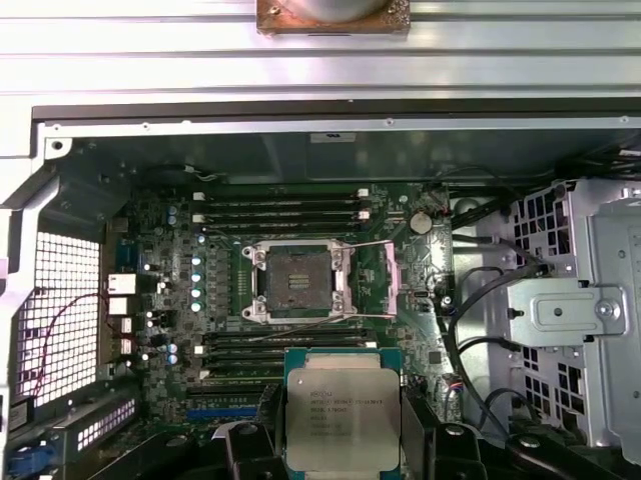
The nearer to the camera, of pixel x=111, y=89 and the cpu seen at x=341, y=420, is the cpu seen at x=341, y=420.
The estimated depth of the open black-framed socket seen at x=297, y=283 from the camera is 36.3cm.
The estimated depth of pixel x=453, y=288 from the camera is 36.7cm.
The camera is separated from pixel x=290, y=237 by 36.8cm.
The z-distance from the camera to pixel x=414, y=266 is 36.9cm.
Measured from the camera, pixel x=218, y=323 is 36.0cm away.
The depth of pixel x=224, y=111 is 22.5cm.
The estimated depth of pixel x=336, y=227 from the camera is 36.8cm.
